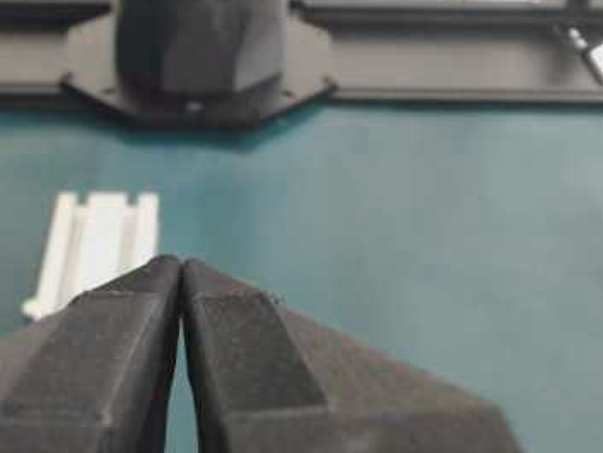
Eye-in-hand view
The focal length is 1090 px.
camera to the spot at column 210, row 358 distance pls
Reply in plain English.

About 11.6cm from the camera.

Which is at a greater distance from the camera, the spot at column 330, row 388 or the spot at column 33, row 265? Reply in plain English.

My answer is the spot at column 33, row 265.

If I'm looking through this camera, how far away is the spot at column 516, row 245? Reply in plain English.

Looks like 69.3cm.

Please tell me the depth of the spot at column 265, row 69 as seen from the camera. Reply in plain English.

The depth is 83.4cm.

For this image, determine the depth of the spot at column 173, row 282. Reply in plain English.

I'd estimate 15.1cm.

